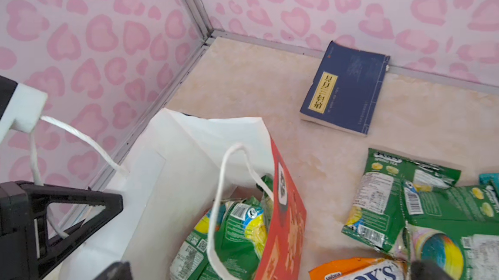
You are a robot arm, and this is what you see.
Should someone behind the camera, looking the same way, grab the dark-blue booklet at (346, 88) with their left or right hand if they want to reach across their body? left
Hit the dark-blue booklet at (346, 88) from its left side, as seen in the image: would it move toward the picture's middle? no
